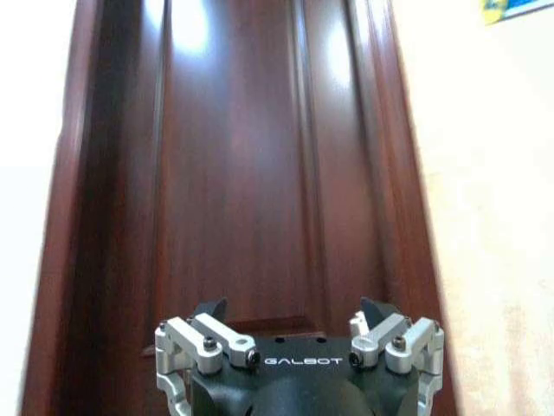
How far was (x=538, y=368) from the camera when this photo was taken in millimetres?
337

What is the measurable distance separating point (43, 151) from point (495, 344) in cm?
76.7

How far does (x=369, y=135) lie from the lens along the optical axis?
565 millimetres

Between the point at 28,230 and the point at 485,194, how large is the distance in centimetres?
74.9

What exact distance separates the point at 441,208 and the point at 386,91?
0.564 ft

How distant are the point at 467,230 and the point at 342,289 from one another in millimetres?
227

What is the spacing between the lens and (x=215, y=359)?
0.401 feet

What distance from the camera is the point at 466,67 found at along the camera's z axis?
440mm

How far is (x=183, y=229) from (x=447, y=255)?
0.417 meters

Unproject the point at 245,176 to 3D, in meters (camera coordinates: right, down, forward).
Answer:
(-0.065, -0.047, 0.505)

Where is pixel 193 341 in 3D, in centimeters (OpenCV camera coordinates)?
(-4.2, 4.7, 13.4)

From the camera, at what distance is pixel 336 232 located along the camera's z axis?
1.756ft

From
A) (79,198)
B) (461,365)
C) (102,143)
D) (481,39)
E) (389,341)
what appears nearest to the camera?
(389,341)

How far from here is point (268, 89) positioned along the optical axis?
1.806 feet

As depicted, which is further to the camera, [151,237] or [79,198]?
[79,198]

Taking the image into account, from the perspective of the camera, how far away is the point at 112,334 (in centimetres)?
65.6

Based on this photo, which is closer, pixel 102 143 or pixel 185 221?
pixel 185 221

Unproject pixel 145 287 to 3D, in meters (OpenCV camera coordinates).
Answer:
(-0.218, 0.091, 0.448)

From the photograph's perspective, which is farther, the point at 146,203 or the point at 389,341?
the point at 146,203

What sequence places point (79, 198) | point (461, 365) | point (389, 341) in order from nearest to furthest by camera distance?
point (389, 341), point (461, 365), point (79, 198)

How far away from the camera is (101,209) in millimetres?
690

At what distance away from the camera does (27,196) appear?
0.526m

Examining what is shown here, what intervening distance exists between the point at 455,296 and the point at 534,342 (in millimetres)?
96
